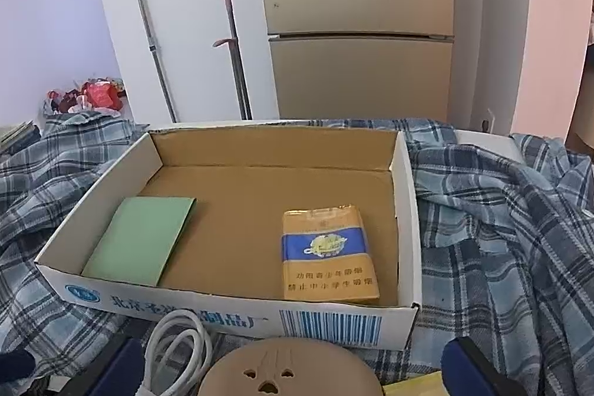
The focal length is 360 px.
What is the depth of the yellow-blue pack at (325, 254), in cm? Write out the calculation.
Real size ≈ 5.2 cm
Opposite edges: (282, 256), (368, 253)
Size in the image = √((368 − 282)² + (256 − 253)²) = 86 px
Distance = focal length × real size ÷ size in the image = 360 × 5.2 ÷ 86 = 21.8 cm
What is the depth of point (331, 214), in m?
0.24
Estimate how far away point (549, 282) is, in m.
0.18
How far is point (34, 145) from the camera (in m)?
0.36
